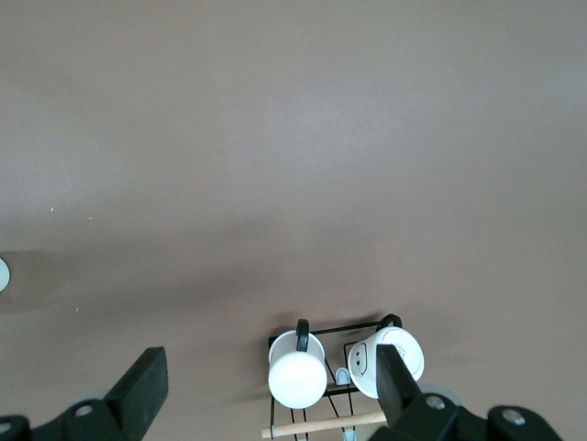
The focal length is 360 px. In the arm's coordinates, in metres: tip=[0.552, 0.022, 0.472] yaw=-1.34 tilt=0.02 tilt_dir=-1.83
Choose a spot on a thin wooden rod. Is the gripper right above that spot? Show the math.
Thin wooden rod: pixel (320, 426)
Going straight down, the gripper lands at: (281, 222)
Gap right in the image ≈ 0.054 m
Gap up in the image ≈ -0.280 m
Image right, in the arm's axes = (cos(yaw), sin(yaw)) = (cos(-1.34), sin(-1.34)) = (0.229, -0.973)
Image up, in the arm's axes = (-sin(yaw), cos(yaw)) = (0.973, 0.229)
Move = gap right × image right + gap up × image up = 0.054 × (0.229, -0.973) + (-0.280) × (0.973, 0.229) = (-0.260, -0.117) m
Goal = tip + move = (0.552, 0.022) + (-0.260, -0.117) = (0.292, -0.095) m
Distance to move = √((-0.260)² + (-0.117)²) = 0.285 m
Lined up (within 0.02 m)? 0.285 ≥ 0.02, so no
